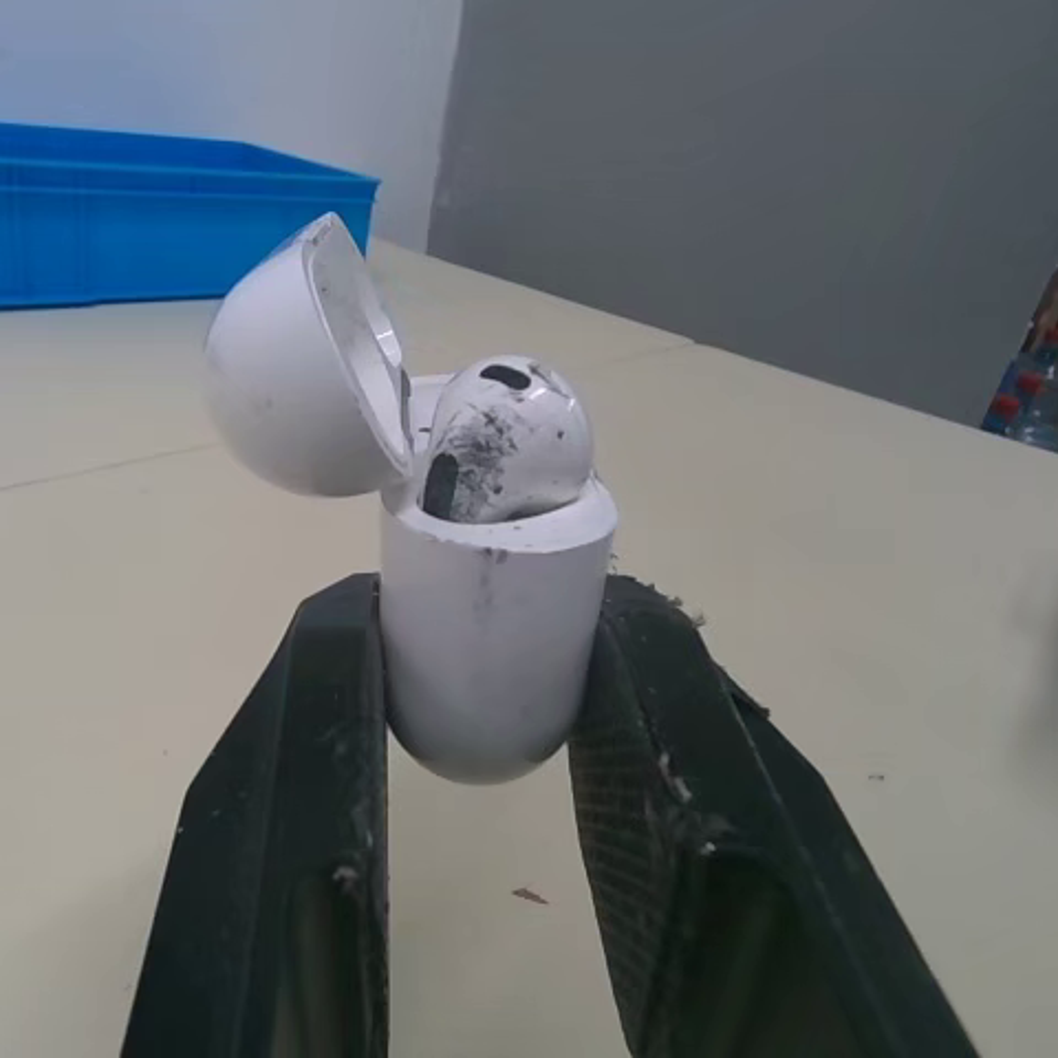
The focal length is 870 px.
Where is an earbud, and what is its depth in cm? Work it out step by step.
Location: (512, 435)
Endpoints: (430, 440), (591, 440)
Apparent span = 591 - 430 = 161 px
Actual span ~ 1.4 cm
Depth = focal length * actual span / apparent span = 870 * 1.4 / 161 = 7.6 cm
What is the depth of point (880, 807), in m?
0.209
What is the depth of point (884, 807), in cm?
20.9
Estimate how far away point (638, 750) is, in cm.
6.5
